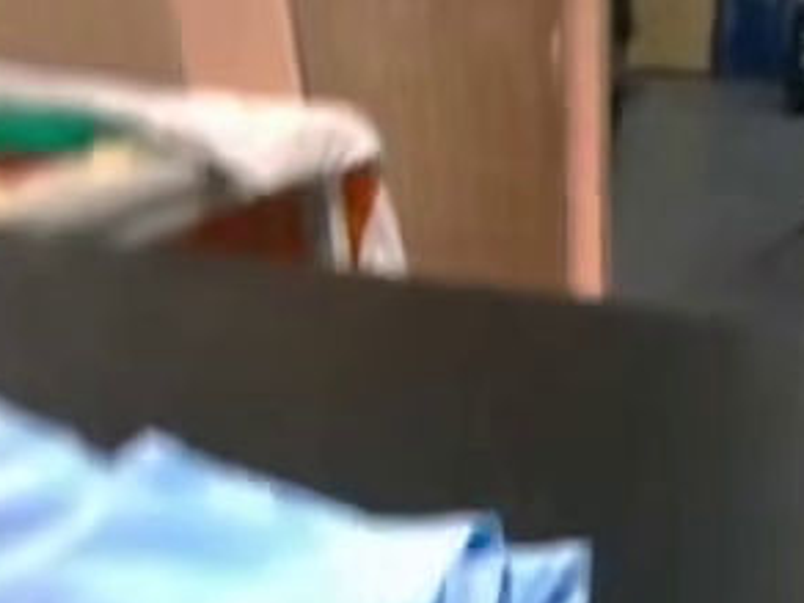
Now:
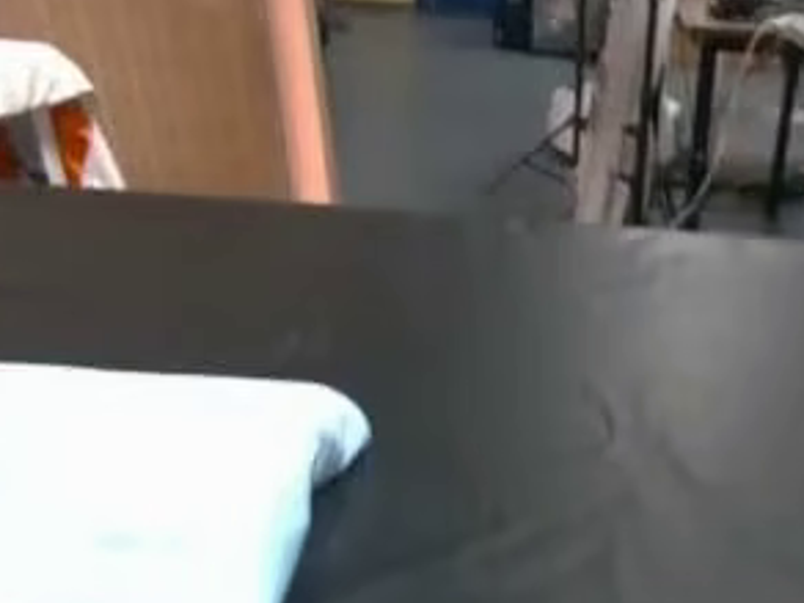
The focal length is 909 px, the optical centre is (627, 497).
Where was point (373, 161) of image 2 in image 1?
[651, 232]
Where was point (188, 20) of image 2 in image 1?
[490, 87]
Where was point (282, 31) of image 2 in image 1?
[576, 97]
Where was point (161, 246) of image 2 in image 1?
[382, 347]
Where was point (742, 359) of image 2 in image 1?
out of view
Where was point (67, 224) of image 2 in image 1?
[291, 312]
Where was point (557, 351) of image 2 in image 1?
out of view
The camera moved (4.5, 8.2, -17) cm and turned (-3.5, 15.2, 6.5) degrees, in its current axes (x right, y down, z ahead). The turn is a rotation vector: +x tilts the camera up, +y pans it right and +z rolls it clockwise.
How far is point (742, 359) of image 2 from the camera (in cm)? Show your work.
Match in image 1: out of view, so can't triangulate
Depth ~ 54.6 cm
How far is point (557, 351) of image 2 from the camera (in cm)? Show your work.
Match in image 1: out of view, so can't triangulate
Depth ~ 53.5 cm
